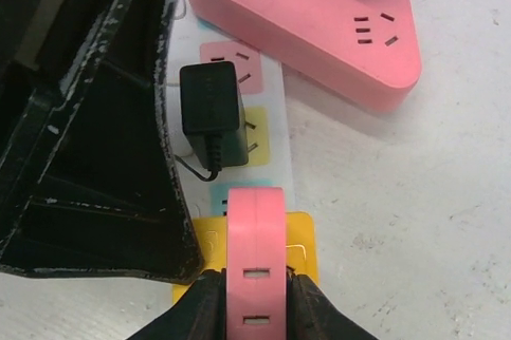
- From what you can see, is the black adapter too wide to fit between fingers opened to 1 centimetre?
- yes
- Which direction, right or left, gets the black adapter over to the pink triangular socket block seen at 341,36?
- right
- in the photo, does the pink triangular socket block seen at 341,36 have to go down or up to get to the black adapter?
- down
